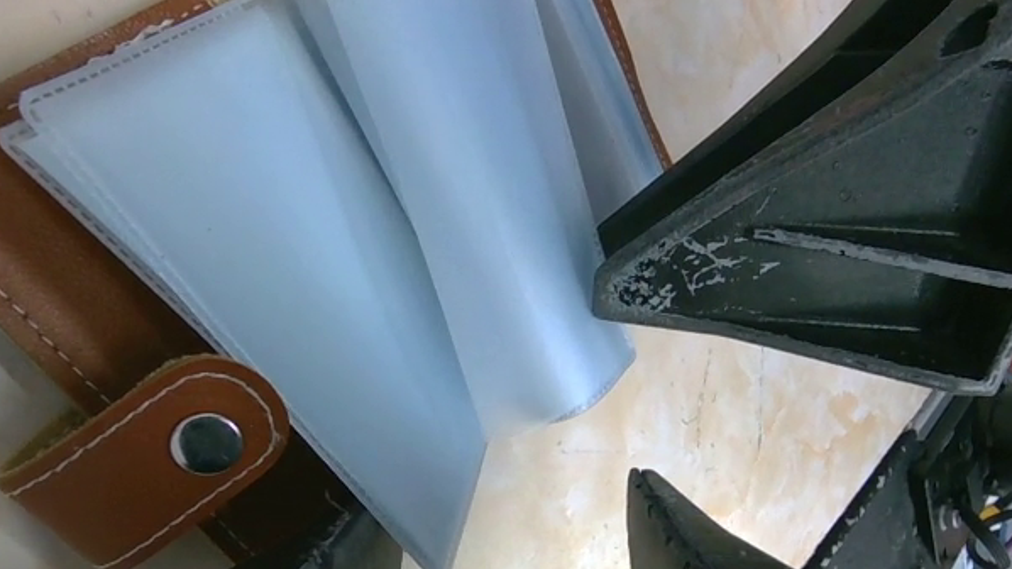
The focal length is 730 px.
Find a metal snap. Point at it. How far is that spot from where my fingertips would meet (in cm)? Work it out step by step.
Where the fingertips would meet: at (511, 488), depth ~ 14.9 cm
Metal snap: at (207, 442), depth ~ 10.9 cm
Forward = object depth - fingertip depth = 10.9 - 14.9 = -4.0 cm
Right of the fingertips ~ -4.5 cm
Down from the fingertips ~ -1.2 cm
Distance = sqrt(forward**2 + right**2 + down**2) = sqrt((-4.0)**2 + (-4.5)**2 + (-1.2)**2) = 6.1 cm
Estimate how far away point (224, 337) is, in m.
0.111
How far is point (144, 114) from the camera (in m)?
0.105
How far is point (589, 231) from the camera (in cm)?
16.5
